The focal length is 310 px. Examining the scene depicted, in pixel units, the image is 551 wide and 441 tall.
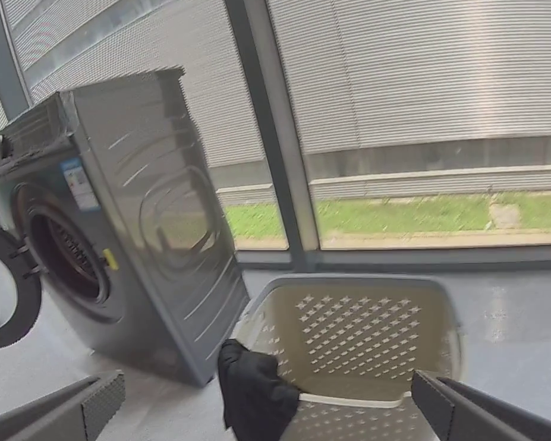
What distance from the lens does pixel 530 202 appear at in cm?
85.7

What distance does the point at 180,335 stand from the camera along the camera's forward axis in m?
0.730

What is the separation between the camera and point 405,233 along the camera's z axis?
1075mm

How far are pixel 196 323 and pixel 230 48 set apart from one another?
2.817 ft

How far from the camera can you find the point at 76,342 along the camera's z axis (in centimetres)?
108.9

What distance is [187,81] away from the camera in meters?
1.034

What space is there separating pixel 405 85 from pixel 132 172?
0.766 meters

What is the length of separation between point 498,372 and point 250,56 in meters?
1.072

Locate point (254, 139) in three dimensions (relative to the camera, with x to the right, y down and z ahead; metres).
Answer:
(-0.074, -0.284, 1.059)

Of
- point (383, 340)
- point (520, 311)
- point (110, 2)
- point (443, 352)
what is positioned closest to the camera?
point (443, 352)

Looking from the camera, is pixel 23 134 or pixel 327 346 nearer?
pixel 23 134

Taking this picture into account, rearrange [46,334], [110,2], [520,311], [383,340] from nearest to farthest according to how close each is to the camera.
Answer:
1. [383,340]
2. [520,311]
3. [110,2]
4. [46,334]

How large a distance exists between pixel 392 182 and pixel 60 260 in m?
1.104

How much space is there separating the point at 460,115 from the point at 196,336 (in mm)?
981

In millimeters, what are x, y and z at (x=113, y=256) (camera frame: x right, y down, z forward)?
(-345, 77, 608)

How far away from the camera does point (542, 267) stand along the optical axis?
2.875 feet

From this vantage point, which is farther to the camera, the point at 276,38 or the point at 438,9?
the point at 276,38

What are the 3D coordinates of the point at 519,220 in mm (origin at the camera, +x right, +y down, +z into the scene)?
(835, -1, 899)

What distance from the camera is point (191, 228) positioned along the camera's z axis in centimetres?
79.5

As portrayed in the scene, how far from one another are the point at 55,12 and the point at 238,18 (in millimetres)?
1062

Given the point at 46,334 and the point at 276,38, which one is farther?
the point at 46,334

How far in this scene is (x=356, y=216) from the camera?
1106 millimetres

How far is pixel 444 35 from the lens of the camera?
0.712 meters
